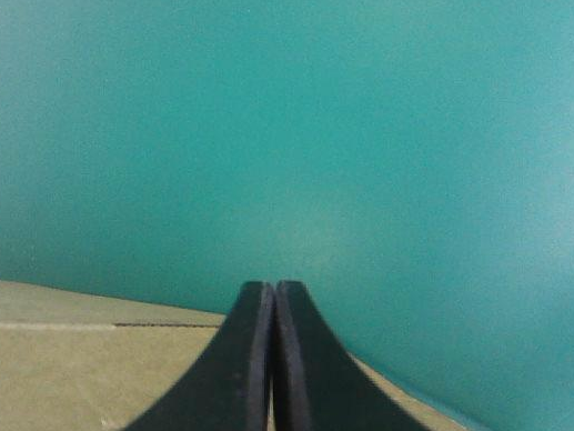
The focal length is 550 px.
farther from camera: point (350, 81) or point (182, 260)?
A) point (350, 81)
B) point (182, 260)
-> B)
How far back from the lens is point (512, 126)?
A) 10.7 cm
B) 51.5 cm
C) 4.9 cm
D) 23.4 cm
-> D)
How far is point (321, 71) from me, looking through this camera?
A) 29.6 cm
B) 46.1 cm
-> A)
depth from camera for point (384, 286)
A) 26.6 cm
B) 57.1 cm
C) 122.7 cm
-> A)
